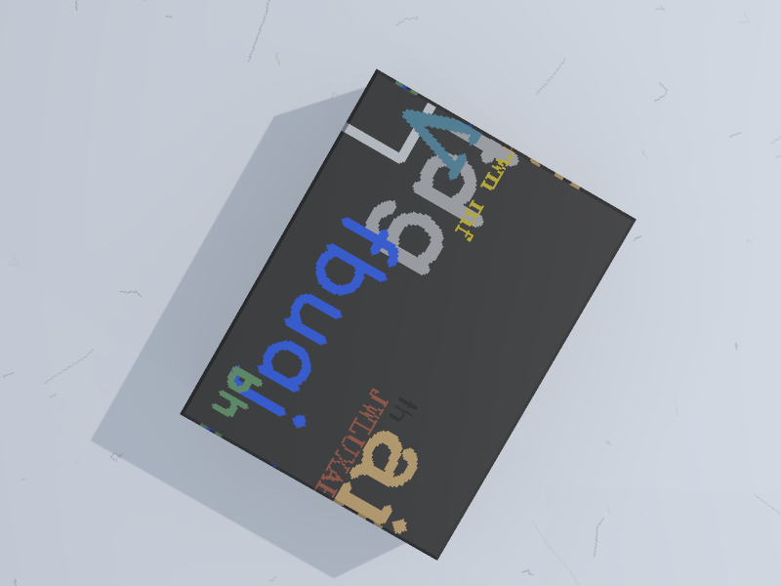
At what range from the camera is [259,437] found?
0.27 metres

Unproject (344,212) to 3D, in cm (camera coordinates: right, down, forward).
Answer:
(-1.0, -1.7, 27.2)

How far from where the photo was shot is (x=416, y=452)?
274mm

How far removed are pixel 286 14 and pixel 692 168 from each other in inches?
3.89

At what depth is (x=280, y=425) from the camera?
27.4cm

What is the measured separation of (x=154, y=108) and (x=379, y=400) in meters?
0.09

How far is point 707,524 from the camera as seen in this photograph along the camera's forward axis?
11.98 inches

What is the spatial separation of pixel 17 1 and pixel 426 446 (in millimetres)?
137

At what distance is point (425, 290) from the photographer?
27.2cm

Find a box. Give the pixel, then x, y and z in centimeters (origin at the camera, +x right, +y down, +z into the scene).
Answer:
[407, 314], at (0.4, 0.5, 27.3)

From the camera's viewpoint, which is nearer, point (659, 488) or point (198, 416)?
point (198, 416)

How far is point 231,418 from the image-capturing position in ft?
0.90

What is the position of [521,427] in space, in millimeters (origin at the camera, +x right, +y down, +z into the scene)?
(30, 31, 303)

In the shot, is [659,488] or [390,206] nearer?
[390,206]

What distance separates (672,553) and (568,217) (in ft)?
0.29

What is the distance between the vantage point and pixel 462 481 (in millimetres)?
274

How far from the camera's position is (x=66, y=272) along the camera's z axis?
0.988 ft
